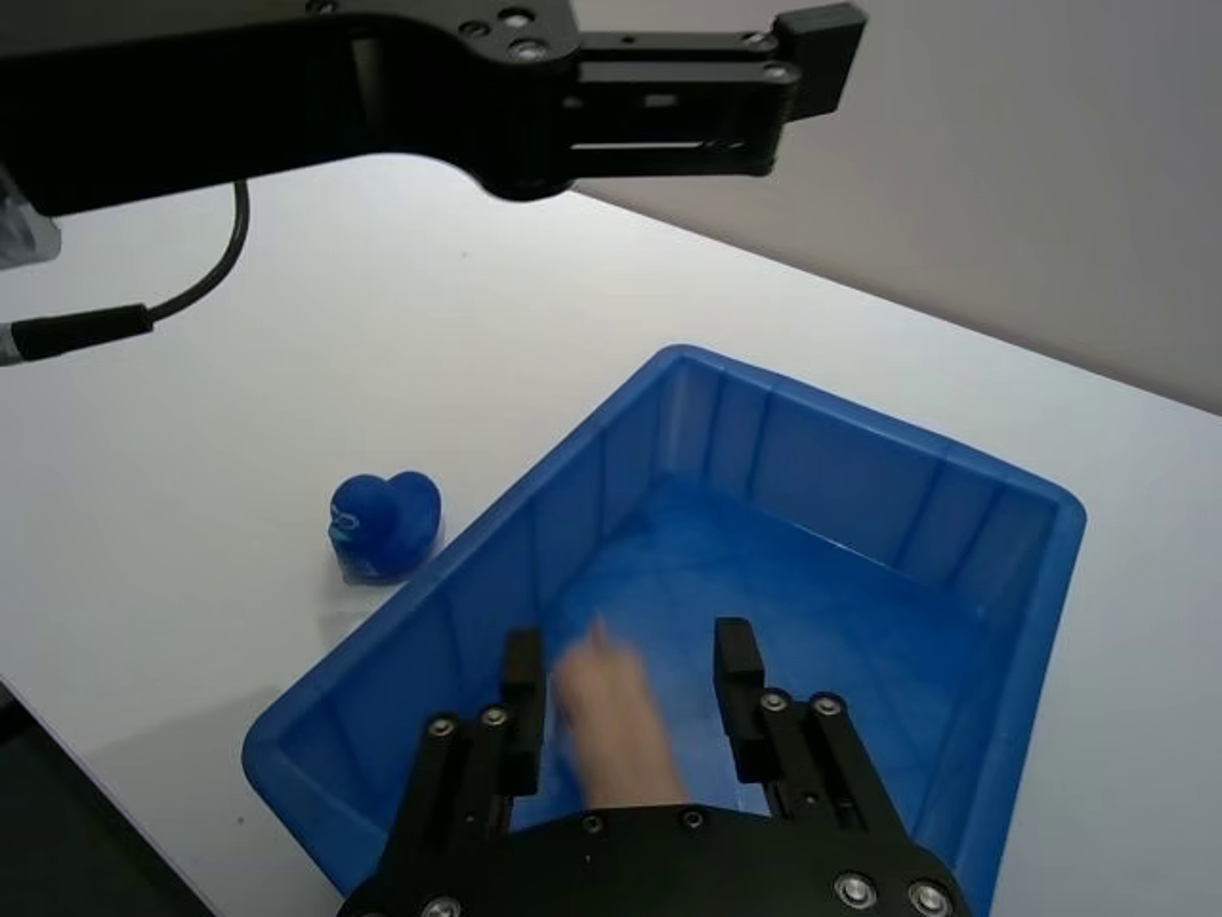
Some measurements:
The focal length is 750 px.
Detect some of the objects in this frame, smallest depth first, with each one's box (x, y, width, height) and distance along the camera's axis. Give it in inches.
blue rubber duck: [328, 472, 113, 111]; 12.2 in
blue plastic bin: [242, 348, 843, 567]; 13.1 in

